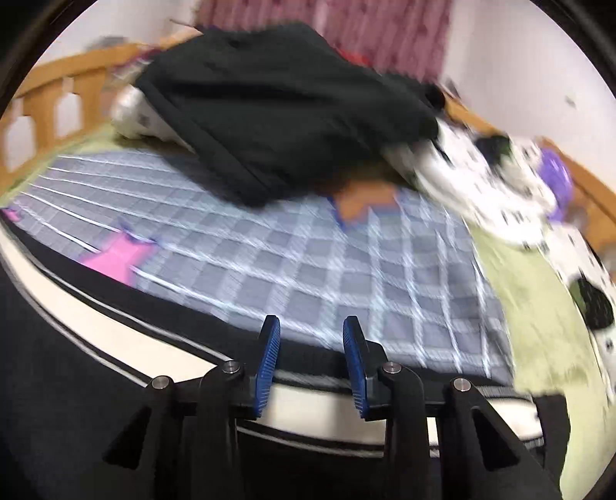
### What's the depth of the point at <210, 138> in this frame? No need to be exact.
26 centimetres

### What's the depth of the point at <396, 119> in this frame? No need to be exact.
26 centimetres

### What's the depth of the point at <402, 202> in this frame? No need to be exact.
34 centimetres

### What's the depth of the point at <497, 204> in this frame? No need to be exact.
45 centimetres

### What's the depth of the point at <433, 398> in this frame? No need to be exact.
6 centimetres

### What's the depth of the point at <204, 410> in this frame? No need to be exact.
6 centimetres

